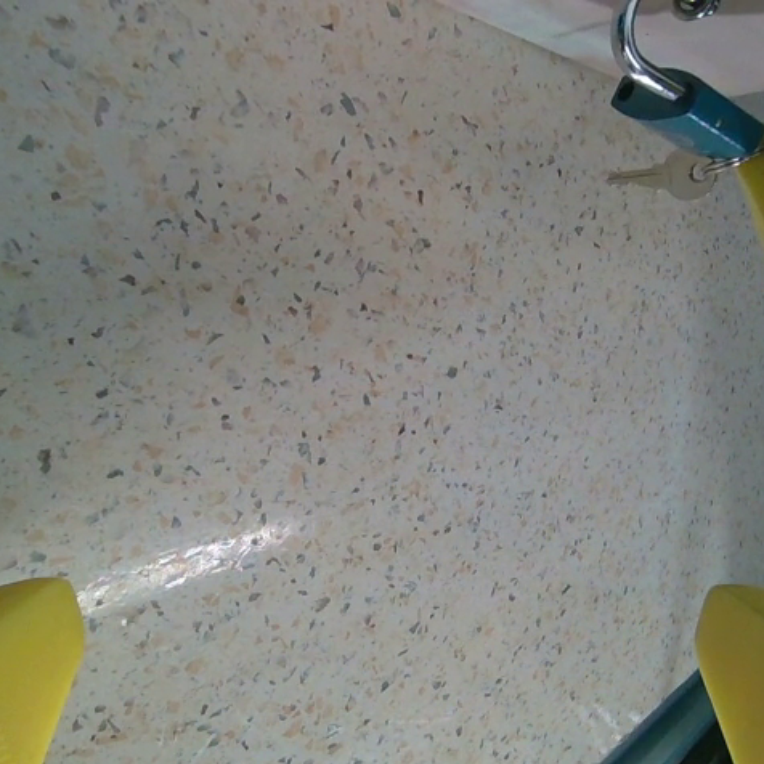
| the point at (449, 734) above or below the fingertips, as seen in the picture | below |
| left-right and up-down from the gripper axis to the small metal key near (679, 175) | 7.4 centimetres right / 4.8 centimetres up |
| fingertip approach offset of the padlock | 8.2 centimetres |
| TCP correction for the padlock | 6.1 centimetres right / 6.6 centimetres up |
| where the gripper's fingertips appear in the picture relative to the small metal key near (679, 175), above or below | below |
